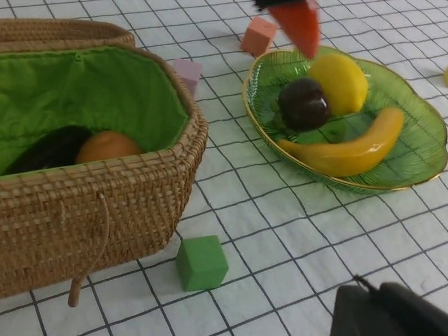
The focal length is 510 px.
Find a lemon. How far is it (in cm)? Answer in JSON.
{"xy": [335, 70], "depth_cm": 60.4}
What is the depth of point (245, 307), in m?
0.460
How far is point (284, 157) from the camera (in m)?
0.564
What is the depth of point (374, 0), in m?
0.902
